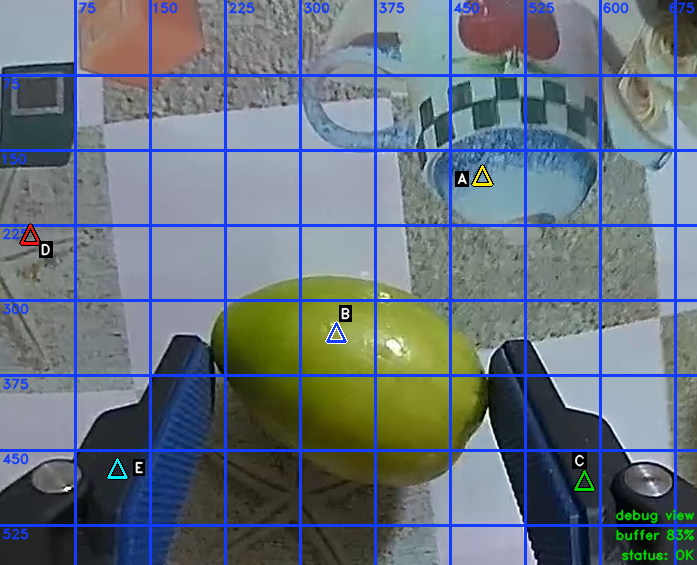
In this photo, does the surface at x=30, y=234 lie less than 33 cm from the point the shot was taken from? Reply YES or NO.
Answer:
YES.
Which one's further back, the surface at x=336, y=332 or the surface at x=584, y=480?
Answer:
surface at x=336, y=332
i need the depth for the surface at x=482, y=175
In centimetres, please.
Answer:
15.4
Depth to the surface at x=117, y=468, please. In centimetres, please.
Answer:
8.1
